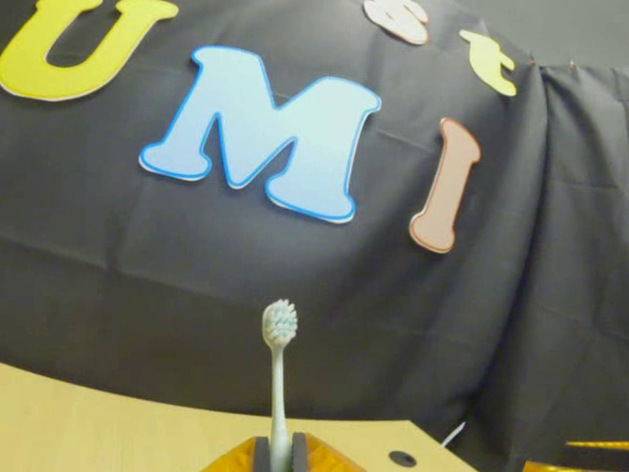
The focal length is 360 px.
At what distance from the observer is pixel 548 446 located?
604 mm

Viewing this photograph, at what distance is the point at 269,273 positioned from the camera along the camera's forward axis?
0.67 meters

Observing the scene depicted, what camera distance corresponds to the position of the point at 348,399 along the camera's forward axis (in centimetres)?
73.6

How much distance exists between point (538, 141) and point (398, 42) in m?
0.57

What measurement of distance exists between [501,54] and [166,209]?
1234 mm

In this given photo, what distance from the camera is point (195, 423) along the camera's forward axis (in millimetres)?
466

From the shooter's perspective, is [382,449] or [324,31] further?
[324,31]

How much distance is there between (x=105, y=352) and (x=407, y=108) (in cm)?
90.5

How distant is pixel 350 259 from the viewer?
0.73 meters

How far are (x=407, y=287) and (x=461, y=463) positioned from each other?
470 millimetres

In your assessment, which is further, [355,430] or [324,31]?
[324,31]

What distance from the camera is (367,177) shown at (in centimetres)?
75.4

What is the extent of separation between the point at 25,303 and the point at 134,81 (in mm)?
539

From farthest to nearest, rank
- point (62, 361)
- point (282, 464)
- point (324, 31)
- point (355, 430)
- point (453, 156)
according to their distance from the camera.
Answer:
point (453, 156) > point (324, 31) > point (355, 430) > point (62, 361) > point (282, 464)

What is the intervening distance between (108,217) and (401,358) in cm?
73.4

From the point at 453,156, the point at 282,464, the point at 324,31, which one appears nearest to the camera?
the point at 282,464

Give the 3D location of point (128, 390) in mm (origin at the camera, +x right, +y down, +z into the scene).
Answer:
(-361, 334, 553)

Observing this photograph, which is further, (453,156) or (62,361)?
(453,156)

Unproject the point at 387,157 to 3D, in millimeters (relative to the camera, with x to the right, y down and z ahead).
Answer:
(167, -203, 773)

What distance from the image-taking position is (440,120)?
83.5 cm

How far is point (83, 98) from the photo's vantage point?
54.9 centimetres

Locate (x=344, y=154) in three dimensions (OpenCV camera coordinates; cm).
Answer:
(6.7, -19.9, 73.7)

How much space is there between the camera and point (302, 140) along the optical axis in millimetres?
706
